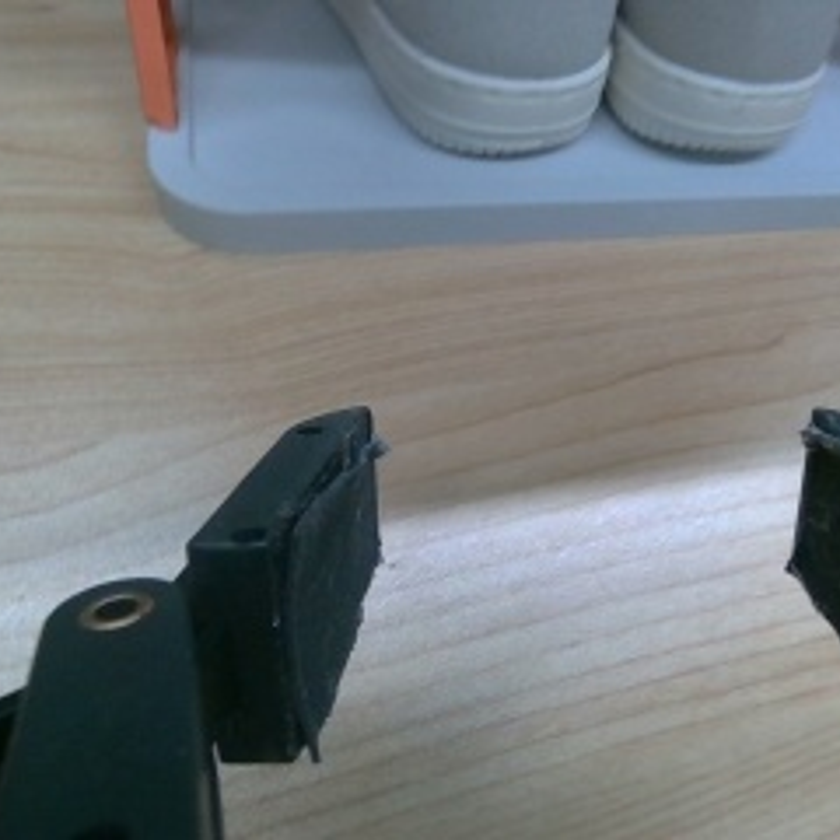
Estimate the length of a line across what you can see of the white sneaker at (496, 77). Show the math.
Real size ≈ 5.9 cm
Opposite edges: (376, 77), (603, 77)
Size in pixels = 603 - 376 = 227 px
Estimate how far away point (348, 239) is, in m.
0.181
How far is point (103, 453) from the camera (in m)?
0.145
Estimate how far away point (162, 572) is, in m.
0.134
